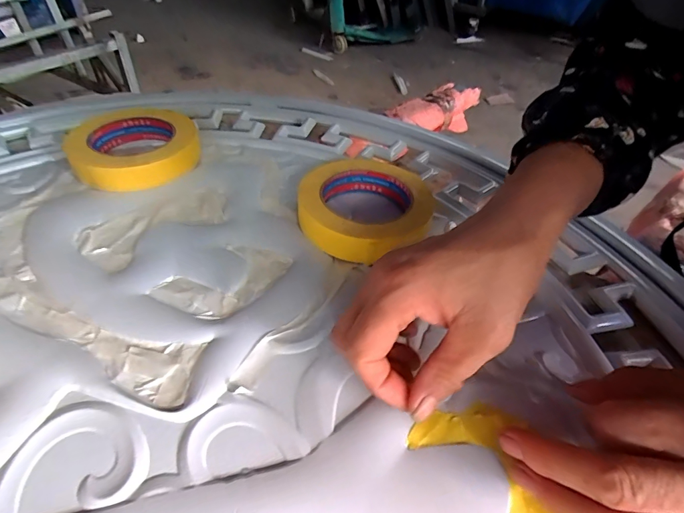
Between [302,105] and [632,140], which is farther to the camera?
[302,105]

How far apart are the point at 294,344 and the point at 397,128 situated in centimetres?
32.8

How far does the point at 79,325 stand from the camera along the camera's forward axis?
0.831 feet

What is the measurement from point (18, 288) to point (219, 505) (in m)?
0.214

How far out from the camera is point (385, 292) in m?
0.193

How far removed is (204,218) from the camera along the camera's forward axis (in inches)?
13.24

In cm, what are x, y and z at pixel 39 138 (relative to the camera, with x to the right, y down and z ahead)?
(-32.6, -12.7, 41.8)

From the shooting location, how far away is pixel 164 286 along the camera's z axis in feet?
0.921

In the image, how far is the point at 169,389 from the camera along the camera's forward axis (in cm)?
22.7

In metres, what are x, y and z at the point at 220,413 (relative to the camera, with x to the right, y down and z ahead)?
(-0.068, 0.088, 0.217)

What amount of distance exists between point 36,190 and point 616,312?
0.497 metres

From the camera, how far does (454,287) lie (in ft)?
0.628

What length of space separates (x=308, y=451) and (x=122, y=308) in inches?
6.25

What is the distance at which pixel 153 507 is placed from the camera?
0.184 metres

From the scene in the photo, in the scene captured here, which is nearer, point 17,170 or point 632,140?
point 632,140

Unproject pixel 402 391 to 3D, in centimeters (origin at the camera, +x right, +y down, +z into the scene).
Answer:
(3.2, 7.2, 20.7)

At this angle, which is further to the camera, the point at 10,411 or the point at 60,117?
the point at 60,117

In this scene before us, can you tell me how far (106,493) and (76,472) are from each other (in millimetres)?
22

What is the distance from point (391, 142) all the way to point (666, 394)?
351 millimetres

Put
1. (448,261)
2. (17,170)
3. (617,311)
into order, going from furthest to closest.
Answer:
(17,170), (617,311), (448,261)

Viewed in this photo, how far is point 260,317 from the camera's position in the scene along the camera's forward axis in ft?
0.865

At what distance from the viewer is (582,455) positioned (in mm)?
167

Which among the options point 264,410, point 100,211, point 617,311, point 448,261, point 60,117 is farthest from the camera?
point 60,117
